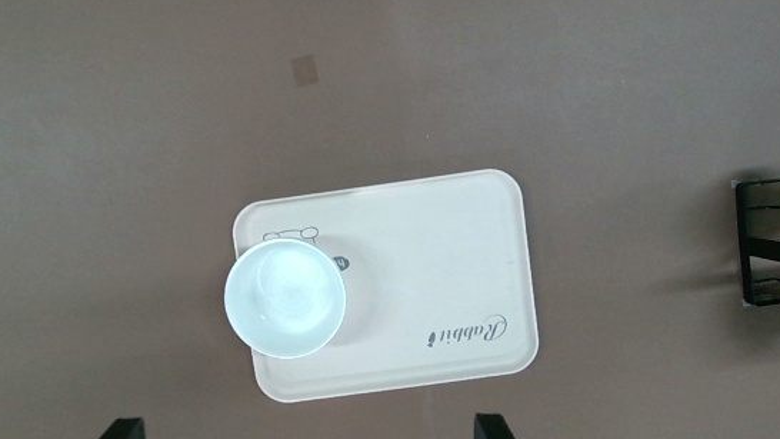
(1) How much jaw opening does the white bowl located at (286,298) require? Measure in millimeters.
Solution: 117 millimeters
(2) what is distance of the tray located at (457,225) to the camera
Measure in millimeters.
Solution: 582 millimeters
